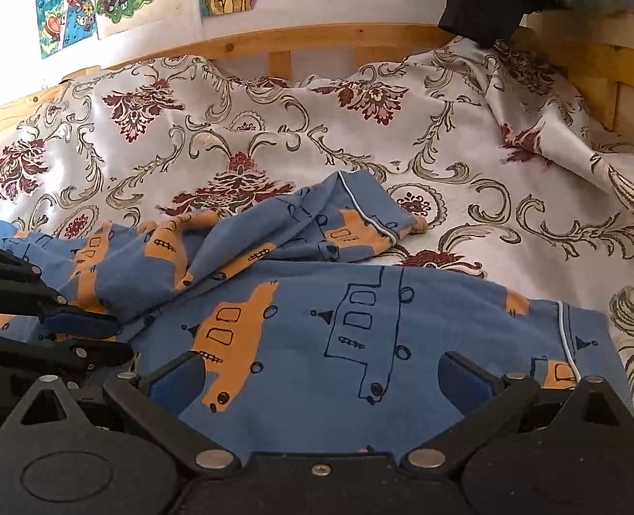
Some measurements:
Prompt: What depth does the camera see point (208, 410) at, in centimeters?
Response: 16.8 cm

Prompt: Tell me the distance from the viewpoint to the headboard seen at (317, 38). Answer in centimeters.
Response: 67.7 cm

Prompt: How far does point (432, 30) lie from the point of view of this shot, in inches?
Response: 24.8 in

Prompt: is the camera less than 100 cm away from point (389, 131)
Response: Yes

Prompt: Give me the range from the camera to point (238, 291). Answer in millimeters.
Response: 241 mm

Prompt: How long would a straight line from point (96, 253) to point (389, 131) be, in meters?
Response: 0.378 m

